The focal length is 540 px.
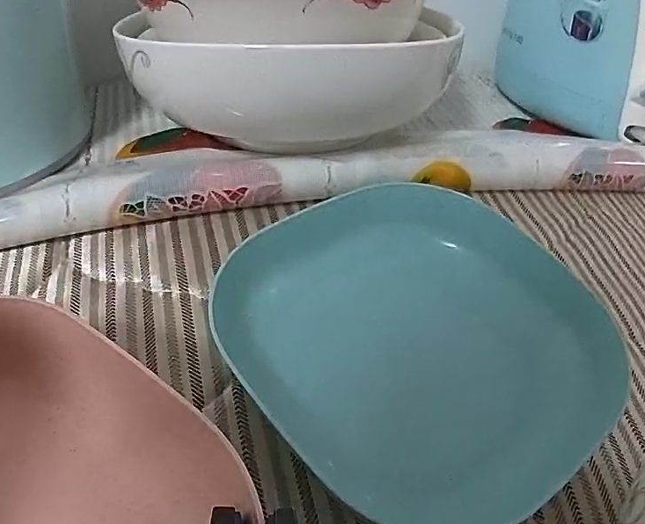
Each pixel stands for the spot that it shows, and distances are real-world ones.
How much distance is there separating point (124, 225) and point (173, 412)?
0.141 metres

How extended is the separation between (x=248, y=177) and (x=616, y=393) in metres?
0.182

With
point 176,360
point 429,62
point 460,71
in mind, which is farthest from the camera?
point 460,71

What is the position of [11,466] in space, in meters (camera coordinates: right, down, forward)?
(-0.095, 0.060, 0.138)

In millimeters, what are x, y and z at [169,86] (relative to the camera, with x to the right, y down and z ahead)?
(-69, -86, 242)

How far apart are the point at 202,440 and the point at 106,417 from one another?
38 mm

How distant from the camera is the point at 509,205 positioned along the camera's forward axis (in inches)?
11.57

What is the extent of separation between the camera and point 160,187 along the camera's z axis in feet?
0.794

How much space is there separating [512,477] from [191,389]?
0.389 feet

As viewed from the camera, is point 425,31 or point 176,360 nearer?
point 176,360

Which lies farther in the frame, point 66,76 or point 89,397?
point 66,76

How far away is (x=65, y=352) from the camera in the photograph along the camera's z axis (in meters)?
0.146

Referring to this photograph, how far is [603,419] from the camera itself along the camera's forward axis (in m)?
0.167

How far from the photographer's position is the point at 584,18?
31.5 centimetres

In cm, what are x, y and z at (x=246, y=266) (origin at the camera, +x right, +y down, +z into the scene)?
(-2.8, 0.2, 20.4)

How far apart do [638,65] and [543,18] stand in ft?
0.239

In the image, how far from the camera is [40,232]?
0.764 ft

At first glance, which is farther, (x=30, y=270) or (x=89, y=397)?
(x=30, y=270)

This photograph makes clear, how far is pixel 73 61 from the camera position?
27.8cm

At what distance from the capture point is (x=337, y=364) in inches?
7.76

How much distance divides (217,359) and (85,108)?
20.2 cm

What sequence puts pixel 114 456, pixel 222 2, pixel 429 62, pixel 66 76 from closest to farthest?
pixel 114 456, pixel 222 2, pixel 429 62, pixel 66 76

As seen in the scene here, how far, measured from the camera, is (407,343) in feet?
0.683
